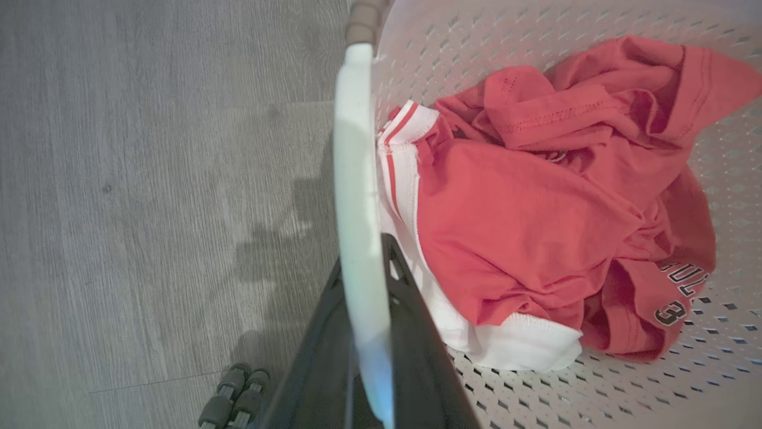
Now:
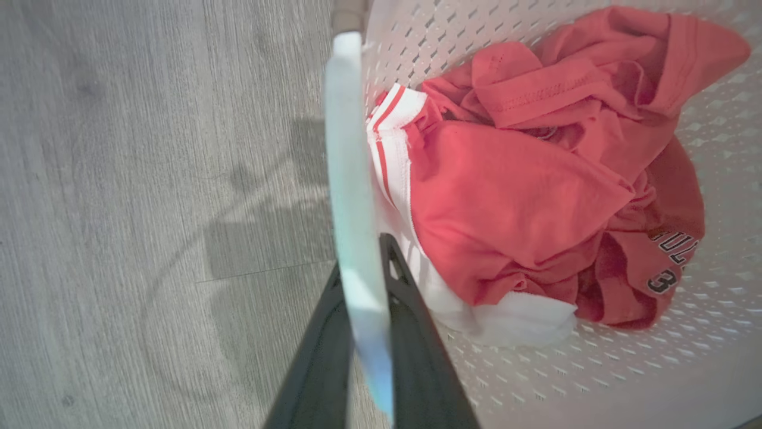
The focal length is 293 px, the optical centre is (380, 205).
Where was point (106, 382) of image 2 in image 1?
[138, 176]
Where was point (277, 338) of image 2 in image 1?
[261, 151]
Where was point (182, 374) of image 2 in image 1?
[193, 172]
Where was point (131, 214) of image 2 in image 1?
[170, 63]
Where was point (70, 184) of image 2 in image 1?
[131, 42]
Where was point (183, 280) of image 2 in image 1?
[201, 108]
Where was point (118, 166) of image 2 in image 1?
[165, 33]
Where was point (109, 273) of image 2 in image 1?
[151, 100]
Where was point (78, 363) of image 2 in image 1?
[119, 161]
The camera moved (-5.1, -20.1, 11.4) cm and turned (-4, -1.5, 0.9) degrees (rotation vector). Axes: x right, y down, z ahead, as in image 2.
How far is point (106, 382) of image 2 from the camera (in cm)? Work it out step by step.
In image 1: (138, 176)
Lens distortion: too large to triangulate
Estimated depth ~ 23.0 cm
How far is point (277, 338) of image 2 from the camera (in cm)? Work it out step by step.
In image 1: (261, 151)
Lens distortion: small
Without the rotation = (261, 151) rotated by (4, 1.5, -0.9) degrees = (267, 132)
Parallax in y = 132 - 338 = -206 px
Pixels from centre = 132 - 205 = -73 px
Depth = (focal length * move down - pixels from centre * move ahead) / parallax = (293 * (-20.1) - (-73) * 11.4) / (-206) = (-5889.3 - (-832.2)) / (-206) = -5057.1 / (-206) = 24.5 cm
